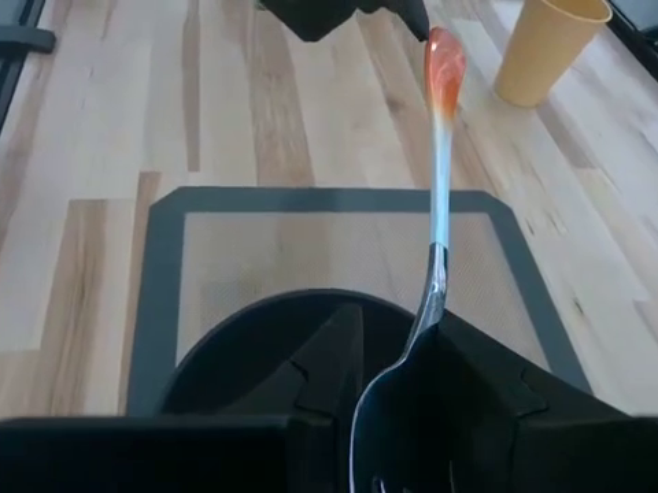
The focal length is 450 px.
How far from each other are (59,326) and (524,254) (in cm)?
33.2

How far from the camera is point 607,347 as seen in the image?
1.034 ft

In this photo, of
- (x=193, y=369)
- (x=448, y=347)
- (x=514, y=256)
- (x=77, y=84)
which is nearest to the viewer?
(x=448, y=347)

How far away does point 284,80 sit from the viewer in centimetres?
43.7

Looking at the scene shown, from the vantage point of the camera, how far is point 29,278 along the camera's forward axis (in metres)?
0.282

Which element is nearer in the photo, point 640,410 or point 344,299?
point 344,299

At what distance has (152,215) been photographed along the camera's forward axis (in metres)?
0.323

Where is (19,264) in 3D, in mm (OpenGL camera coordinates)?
(-193, -12, -287)

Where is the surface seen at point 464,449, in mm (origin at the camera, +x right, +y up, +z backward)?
(24, -37, -78)

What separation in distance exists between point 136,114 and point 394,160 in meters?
0.222

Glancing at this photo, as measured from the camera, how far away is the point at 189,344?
27.3 cm

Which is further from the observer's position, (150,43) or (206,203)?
(150,43)

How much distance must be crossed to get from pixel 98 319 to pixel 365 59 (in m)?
0.370

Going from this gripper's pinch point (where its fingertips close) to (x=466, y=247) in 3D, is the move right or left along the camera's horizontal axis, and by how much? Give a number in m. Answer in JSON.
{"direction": "right", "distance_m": 0.094}

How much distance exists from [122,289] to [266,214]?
0.111 m

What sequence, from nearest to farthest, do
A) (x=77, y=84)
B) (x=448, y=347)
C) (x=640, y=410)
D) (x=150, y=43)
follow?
(x=448, y=347) → (x=640, y=410) → (x=77, y=84) → (x=150, y=43)

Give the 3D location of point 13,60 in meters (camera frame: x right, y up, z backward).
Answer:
(-0.273, 0.161, -0.397)

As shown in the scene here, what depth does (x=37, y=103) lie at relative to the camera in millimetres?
370

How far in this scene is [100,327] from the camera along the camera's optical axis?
271 millimetres

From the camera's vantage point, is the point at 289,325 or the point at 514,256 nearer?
the point at 289,325

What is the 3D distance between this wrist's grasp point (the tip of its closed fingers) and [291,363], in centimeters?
4.1

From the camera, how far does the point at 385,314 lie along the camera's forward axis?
0.716ft

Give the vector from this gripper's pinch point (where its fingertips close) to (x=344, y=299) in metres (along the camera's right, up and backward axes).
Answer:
(-0.009, -0.007, -0.111)

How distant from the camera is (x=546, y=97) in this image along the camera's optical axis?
49.6cm

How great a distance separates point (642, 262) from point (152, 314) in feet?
1.292

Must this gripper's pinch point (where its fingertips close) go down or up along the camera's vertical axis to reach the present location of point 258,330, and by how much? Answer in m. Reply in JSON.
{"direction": "down", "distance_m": 0.021}

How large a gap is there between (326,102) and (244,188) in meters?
0.137
